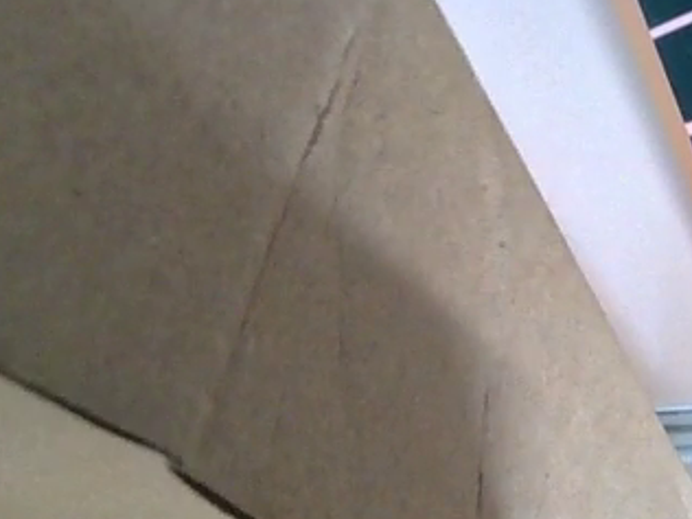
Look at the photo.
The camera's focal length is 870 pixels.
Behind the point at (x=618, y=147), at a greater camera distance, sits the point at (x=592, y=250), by 95 mm.
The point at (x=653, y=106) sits 407 mm from the camera.
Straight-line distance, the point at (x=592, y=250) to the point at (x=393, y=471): 483 mm.
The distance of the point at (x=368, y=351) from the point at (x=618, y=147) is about 395 mm.
